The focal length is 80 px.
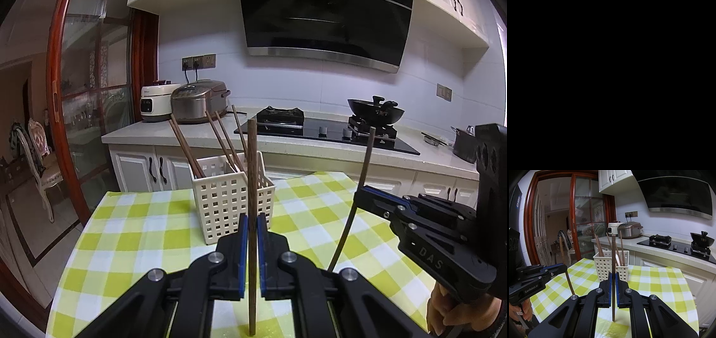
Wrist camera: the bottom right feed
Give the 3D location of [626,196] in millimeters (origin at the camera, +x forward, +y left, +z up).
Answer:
(1100, -241, 1042)

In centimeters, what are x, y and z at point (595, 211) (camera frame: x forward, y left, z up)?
(129.6, 32.0, 82.3)

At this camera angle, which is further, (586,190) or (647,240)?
(586,190)

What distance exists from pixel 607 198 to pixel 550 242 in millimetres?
4564

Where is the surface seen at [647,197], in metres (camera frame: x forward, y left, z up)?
(0.722, -0.416, 0.710)

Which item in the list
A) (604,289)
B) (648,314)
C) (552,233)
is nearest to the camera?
(648,314)

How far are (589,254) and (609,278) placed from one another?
4.598 feet

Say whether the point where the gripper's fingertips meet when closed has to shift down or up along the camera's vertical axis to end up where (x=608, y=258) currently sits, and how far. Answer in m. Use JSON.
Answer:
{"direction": "up", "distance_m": 0.025}

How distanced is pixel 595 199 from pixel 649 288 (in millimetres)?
1572

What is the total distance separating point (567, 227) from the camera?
4.585 metres

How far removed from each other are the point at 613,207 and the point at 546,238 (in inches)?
110.88

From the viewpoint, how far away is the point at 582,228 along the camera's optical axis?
122.3 centimetres

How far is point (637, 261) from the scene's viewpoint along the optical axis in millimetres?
694

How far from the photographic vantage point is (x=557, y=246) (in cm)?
452.7

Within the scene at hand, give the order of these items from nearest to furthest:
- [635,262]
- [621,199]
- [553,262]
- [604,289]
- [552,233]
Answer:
[604,289] < [635,262] < [621,199] < [553,262] < [552,233]

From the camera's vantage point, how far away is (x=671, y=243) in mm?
642

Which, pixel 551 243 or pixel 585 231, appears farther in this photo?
pixel 551 243

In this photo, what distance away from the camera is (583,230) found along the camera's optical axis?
123.2cm

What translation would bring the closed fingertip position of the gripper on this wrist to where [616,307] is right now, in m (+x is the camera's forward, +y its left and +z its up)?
(0.118, -0.011, -0.155)

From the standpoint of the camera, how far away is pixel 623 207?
49.21 inches

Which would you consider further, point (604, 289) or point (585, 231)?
point (585, 231)

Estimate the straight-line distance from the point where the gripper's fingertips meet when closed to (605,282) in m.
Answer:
0.036

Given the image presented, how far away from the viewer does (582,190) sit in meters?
0.970

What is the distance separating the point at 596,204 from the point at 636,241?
1081 mm

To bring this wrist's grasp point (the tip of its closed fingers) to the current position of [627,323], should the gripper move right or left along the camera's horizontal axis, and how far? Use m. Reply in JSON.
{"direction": "right", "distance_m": 0.044}

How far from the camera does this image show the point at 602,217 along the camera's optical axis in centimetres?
143.9

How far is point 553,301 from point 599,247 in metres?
0.369
